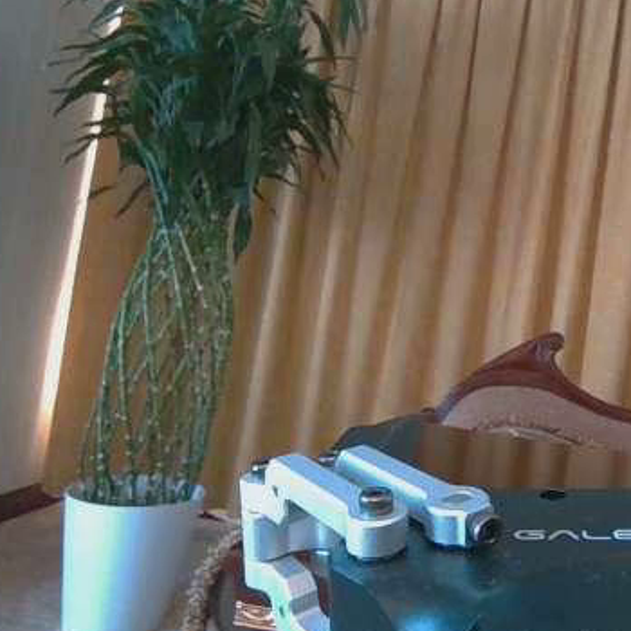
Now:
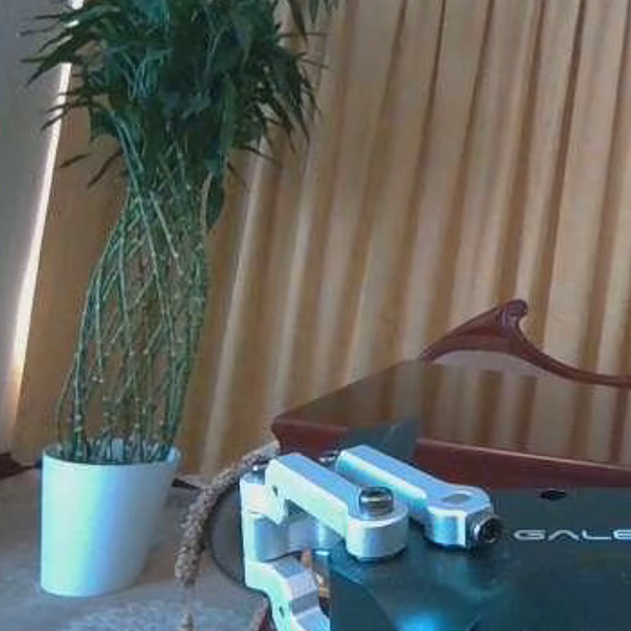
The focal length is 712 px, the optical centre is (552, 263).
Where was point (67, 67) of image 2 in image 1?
[98, 97]
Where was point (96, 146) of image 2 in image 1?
[125, 176]
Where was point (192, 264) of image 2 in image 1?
[218, 295]
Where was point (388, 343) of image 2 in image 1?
[419, 375]
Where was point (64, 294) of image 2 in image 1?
[96, 324]
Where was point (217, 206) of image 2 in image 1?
[244, 236]
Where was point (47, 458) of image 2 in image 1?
[69, 499]
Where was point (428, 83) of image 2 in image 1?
[461, 106]
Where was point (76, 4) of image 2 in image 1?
[104, 33]
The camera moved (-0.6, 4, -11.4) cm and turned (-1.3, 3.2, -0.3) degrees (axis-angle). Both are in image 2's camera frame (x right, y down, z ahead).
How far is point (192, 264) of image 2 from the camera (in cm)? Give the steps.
In image 1: (218, 295)
Lens distortion: small
Corrected for the turn = (218, 295) rotated by (1.3, -3.2, 0.3) degrees = (168, 278)
Disparity in x = 168 - 192 = -24 px
Pixels from centre = 168 - 552 = -384 px
Depth = (focal length * move right - pixels from centre * move ahead) / disparity = (712 * (-0.6) - (-384) * (-11.4)) / (-24) = (-427.2 - 4377.6) / (-24) = -4804.8 / (-24) = 200.2 cm
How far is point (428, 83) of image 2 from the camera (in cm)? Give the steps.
In image 1: (461, 106)
Lens distortion: small
Corrected for the turn = (461, 106) rotated by (1.3, -3.2, 0.3) degrees = (421, 87)
Disparity in x = 421 - 428 = -7 px, too small to triangulate
Depth: about 268.5 cm
